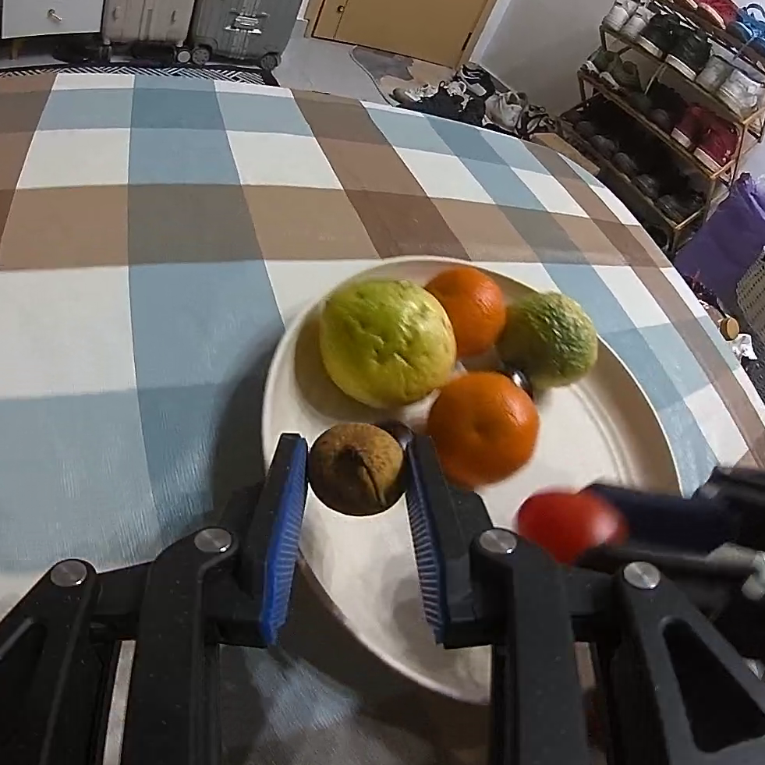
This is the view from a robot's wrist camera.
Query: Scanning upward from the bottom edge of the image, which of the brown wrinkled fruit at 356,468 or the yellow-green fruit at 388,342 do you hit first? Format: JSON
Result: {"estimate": "the brown wrinkled fruit"}
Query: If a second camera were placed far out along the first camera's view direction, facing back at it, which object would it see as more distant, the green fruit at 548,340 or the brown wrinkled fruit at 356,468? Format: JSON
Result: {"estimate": "the brown wrinkled fruit"}
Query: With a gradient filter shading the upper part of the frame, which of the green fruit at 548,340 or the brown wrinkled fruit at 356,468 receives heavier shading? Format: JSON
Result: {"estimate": "the green fruit"}
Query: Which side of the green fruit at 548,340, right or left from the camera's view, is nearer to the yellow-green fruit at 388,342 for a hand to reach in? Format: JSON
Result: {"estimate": "left"}
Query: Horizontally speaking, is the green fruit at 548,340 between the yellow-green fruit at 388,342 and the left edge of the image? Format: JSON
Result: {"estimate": "no"}
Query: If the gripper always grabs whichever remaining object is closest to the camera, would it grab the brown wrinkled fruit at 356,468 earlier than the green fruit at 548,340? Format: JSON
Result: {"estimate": "yes"}
